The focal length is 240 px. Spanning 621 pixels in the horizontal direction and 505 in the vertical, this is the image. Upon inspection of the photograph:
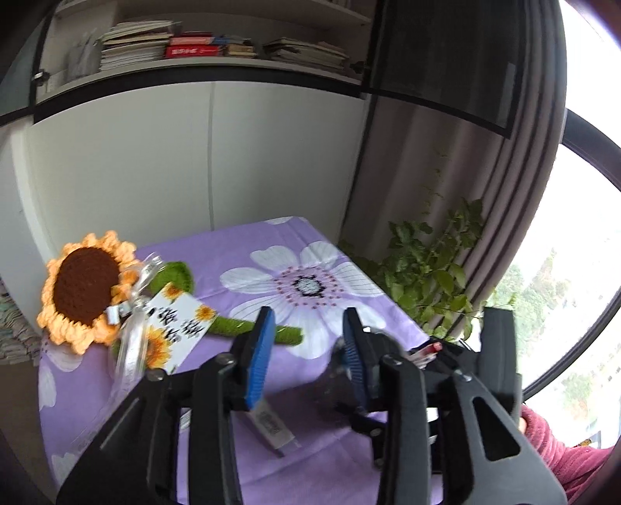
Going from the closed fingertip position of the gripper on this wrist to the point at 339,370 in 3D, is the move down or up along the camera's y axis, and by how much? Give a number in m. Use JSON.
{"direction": "down", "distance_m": 0.056}

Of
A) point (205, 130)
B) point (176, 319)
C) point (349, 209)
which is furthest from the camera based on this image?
point (349, 209)

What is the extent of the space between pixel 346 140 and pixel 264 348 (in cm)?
80.8

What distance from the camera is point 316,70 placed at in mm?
558

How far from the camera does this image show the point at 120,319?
214 mm

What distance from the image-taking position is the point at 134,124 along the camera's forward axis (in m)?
0.372

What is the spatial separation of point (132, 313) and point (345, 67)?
3.121 ft

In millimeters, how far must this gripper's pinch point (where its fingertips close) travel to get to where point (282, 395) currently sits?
160

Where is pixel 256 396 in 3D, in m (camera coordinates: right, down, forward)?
(-0.020, 0.051, 0.072)

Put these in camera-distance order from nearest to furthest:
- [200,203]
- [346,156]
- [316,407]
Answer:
[316,407]
[200,203]
[346,156]

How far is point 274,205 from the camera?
0.760 m

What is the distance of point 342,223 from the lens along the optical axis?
1.024 metres

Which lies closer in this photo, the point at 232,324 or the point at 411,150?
the point at 232,324

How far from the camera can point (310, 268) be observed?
413mm

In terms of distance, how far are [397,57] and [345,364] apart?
85.0cm

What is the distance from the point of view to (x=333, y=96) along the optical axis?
24.63 inches

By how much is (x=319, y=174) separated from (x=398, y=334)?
2.029 feet

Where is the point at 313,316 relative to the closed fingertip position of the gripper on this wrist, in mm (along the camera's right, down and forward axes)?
(3, 54, 201)

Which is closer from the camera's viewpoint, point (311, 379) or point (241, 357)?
point (241, 357)

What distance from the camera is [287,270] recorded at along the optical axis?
0.399 meters

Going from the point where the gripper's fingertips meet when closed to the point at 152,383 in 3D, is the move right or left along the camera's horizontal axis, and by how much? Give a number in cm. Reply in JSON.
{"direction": "left", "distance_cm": 5.4}

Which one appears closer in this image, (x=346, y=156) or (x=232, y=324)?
(x=232, y=324)

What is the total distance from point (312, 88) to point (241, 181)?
355mm

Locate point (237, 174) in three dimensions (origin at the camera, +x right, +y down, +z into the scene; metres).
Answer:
(-0.208, -0.222, 0.620)

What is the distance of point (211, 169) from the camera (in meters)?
0.566

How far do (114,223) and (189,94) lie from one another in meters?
0.379

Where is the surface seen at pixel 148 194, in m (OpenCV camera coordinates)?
(-0.419, -0.151, 0.494)
